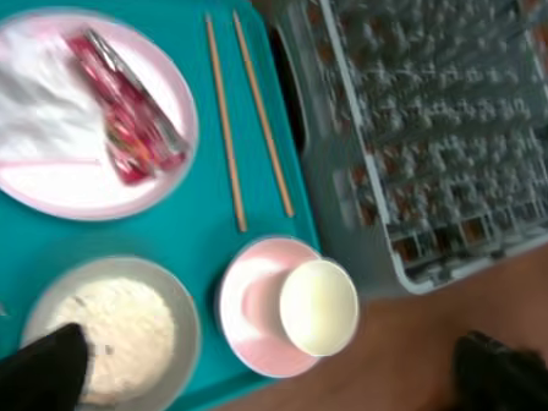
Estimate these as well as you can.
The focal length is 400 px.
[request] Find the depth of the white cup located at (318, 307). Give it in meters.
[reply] 0.336
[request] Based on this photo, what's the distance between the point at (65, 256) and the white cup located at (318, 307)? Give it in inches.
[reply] 8.4
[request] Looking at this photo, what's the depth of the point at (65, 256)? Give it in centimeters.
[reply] 32.0
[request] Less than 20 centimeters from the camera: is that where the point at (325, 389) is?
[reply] nope
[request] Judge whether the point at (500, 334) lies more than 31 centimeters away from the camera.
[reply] yep
